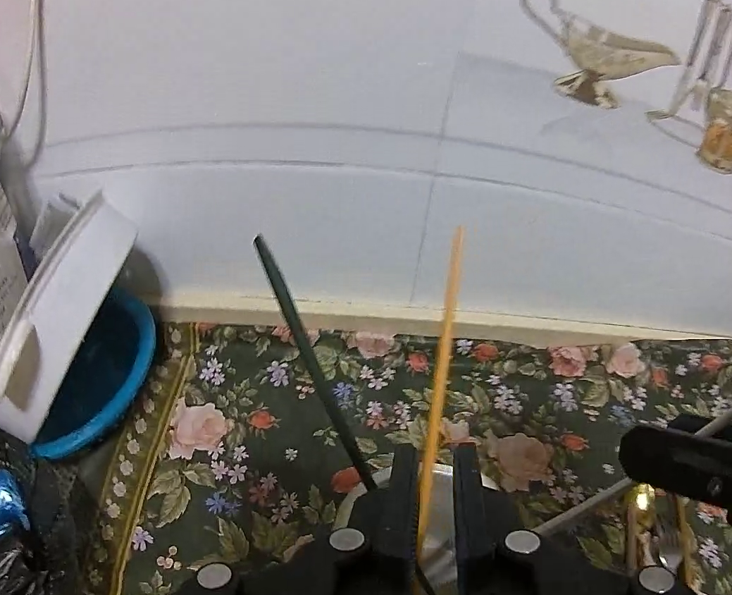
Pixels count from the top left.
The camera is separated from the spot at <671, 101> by 25 cm.
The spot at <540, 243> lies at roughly 35 cm from the camera.
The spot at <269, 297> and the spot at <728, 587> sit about 48 cm from each other.
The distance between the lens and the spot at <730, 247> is 33 cm.
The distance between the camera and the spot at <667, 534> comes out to 25 cm.
